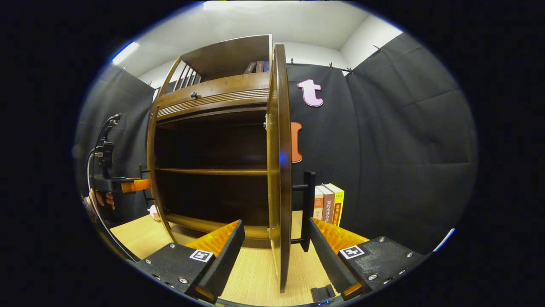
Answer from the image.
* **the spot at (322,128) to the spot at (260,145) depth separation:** 0.206m.
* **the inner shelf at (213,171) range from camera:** 0.423m.
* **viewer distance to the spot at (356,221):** 0.884m.
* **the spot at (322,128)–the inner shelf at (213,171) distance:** 0.821m.
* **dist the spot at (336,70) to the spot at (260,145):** 1.113m.
